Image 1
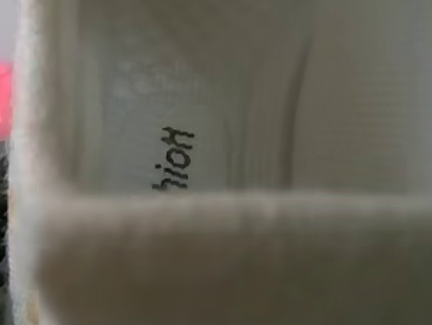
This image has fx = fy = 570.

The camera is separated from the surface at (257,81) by 0.101m.
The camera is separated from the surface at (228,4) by 0.101m.
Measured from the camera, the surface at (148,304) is 0.055m away.
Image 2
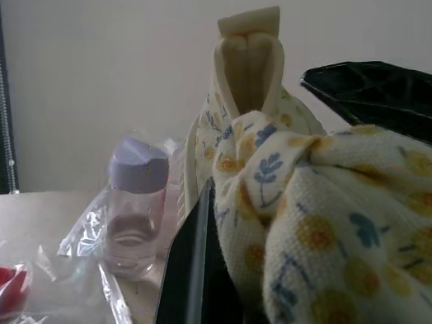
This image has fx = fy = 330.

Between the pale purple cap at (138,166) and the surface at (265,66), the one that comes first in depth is the surface at (265,66).
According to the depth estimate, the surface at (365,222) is 0.063m from the camera.
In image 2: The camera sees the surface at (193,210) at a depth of 0.075m.
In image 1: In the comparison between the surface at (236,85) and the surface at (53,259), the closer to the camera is the surface at (53,259).
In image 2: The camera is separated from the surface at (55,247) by 0.347m.
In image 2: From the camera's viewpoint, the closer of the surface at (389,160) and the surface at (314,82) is the surface at (389,160).
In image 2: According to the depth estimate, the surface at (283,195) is 0.064m from the camera.
